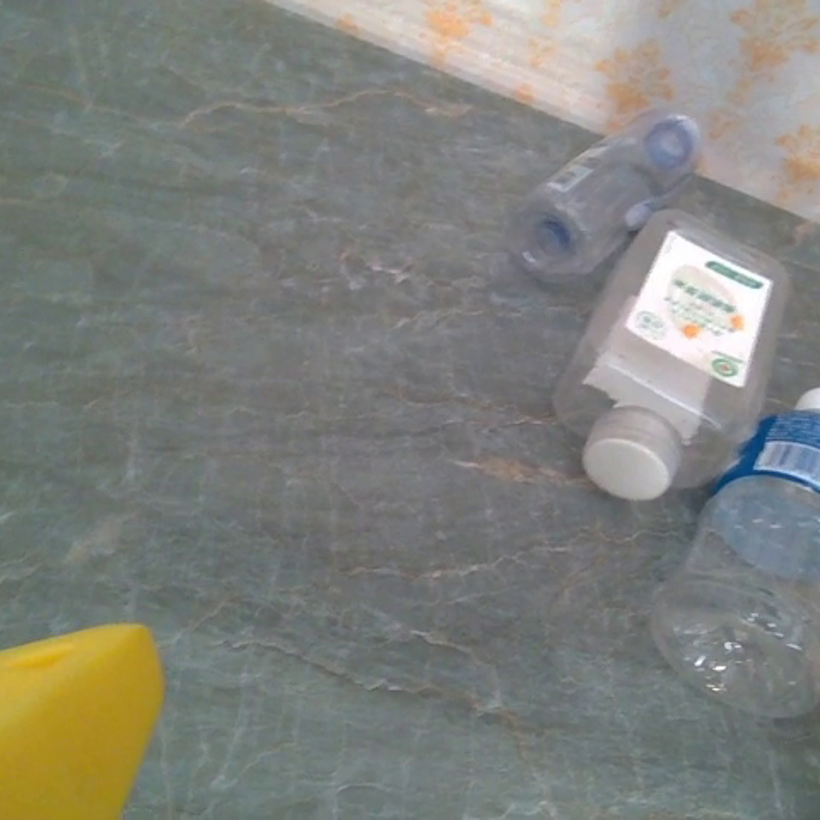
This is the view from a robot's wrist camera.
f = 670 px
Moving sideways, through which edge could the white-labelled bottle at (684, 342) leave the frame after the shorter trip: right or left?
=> right
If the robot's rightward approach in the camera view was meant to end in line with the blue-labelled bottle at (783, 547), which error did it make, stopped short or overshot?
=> stopped short
